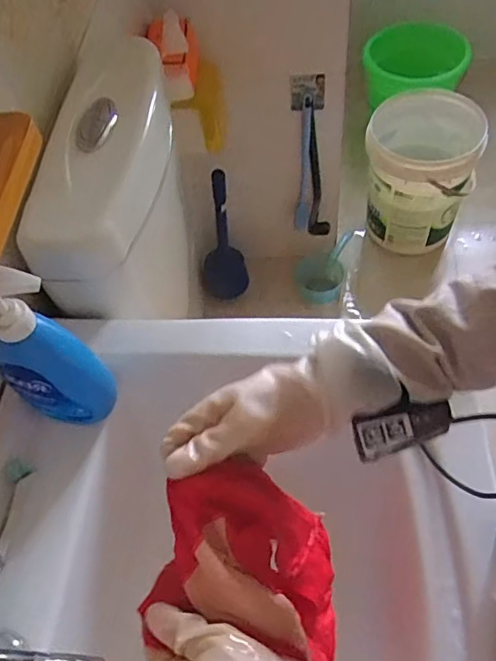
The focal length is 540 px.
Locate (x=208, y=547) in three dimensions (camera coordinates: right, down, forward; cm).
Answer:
(-2.6, 14.9, 35.5)

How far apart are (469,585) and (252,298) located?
1.30m

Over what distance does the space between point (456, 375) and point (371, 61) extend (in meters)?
1.91

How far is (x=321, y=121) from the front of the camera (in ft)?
4.70

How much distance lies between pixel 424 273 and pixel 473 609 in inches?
55.82

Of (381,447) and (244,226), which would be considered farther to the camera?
(244,226)

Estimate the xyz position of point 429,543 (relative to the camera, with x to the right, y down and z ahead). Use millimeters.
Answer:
(175, 205, 490)

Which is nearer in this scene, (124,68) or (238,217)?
(124,68)

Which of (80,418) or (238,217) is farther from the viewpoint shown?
(238,217)

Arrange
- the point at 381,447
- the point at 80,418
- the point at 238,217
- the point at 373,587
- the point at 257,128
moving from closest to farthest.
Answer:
the point at 381,447, the point at 80,418, the point at 373,587, the point at 257,128, the point at 238,217

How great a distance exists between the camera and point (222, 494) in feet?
1.21

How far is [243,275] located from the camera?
5.514 ft

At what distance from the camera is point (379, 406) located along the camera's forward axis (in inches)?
14.36

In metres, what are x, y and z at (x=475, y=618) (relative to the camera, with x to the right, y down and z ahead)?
(0.202, 0.256, 0.447)

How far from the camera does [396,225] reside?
1675mm

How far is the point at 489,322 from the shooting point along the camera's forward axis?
0.35m

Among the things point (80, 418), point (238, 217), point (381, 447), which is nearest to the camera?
point (381, 447)

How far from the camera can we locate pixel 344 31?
121.8 cm

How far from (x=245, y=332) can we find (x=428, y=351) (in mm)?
289

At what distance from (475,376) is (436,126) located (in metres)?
1.47

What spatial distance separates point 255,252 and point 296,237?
0.432 ft

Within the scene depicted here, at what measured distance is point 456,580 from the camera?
1.534 feet

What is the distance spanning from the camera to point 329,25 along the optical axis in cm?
118.1
